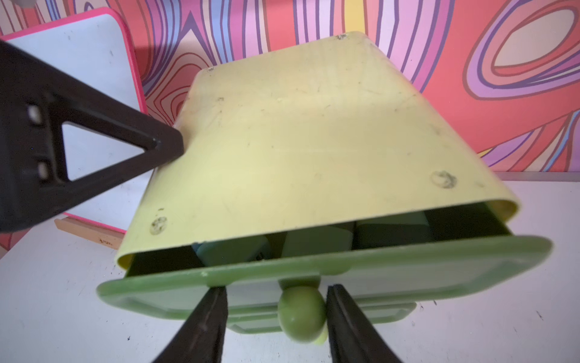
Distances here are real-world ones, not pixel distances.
Going straight from the spot at (x=396, y=47) to the spot at (x=454, y=57) covers 0.076 metres.
Going straight from the spot at (x=491, y=344) to the spot at (x=441, y=59) covers 0.318 metres.
Going straight from the spot at (x=109, y=243) to the spot at (x=372, y=132) covers 0.419 metres.
In camera coordinates, the spot at (x=441, y=59) has a depth of 0.273 metres.
The spot at (x=454, y=57) lies at roughly 0.268 metres from the camera.
